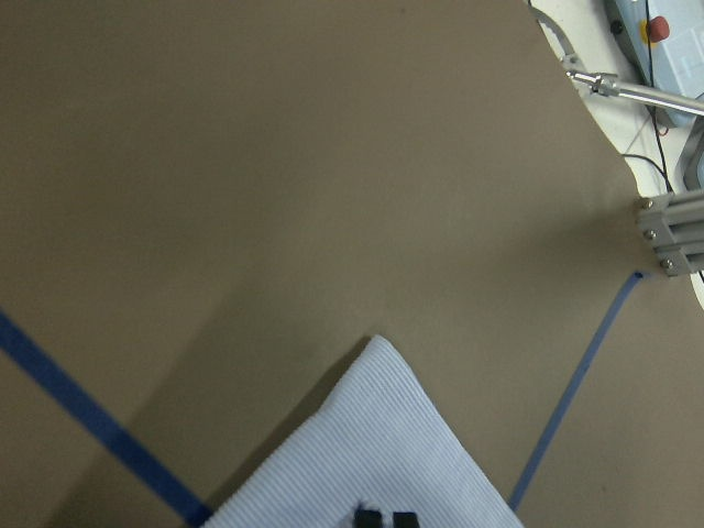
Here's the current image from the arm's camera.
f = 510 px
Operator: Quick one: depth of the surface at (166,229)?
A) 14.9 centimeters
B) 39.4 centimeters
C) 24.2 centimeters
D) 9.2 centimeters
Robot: C
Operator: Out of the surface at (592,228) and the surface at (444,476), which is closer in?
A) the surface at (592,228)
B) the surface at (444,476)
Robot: B
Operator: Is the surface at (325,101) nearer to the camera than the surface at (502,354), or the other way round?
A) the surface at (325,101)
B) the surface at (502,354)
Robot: A
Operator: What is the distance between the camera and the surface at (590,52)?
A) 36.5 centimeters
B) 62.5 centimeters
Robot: B
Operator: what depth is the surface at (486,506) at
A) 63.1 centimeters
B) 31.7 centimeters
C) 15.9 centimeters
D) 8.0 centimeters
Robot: B
